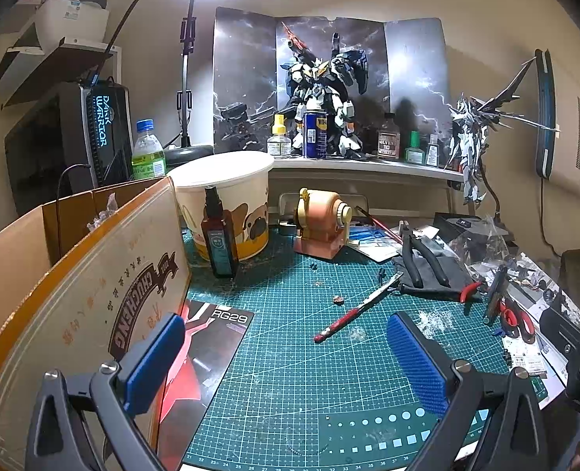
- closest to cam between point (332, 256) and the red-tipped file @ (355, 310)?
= red-tipped file @ (355, 310)
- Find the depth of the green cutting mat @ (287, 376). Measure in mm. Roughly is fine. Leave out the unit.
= 197
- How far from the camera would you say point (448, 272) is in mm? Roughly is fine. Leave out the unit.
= 318
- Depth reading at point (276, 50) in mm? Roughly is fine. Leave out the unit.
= 469
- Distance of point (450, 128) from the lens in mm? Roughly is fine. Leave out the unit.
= 423
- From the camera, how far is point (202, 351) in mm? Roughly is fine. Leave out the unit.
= 217
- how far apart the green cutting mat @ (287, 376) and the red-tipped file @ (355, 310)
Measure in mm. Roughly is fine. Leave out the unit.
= 114
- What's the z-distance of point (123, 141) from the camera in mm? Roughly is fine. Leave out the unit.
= 459
